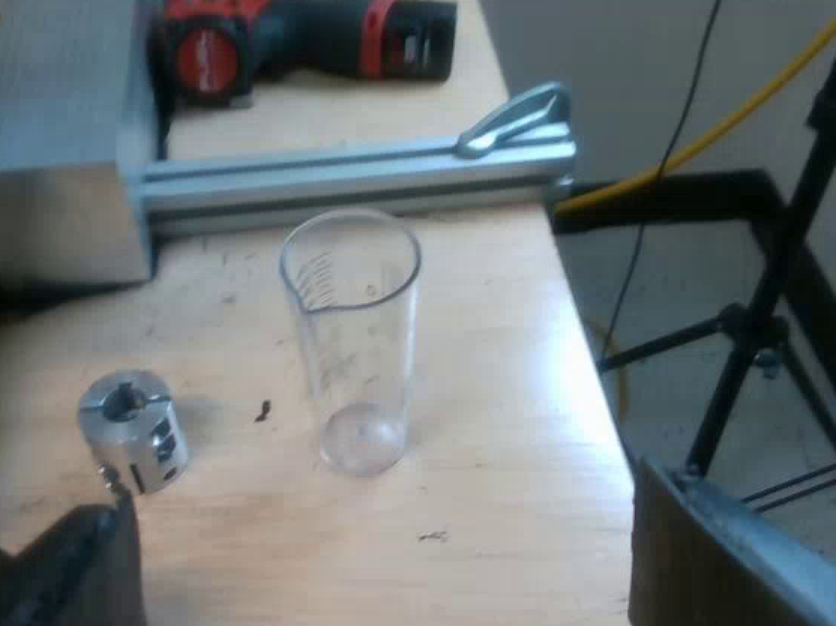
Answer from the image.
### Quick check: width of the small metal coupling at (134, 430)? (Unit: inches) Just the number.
1.5

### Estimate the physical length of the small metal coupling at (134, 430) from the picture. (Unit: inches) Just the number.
2.2

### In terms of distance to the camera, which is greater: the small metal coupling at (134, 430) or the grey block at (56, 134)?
grey block

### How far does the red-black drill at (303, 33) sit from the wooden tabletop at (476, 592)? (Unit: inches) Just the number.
16.0

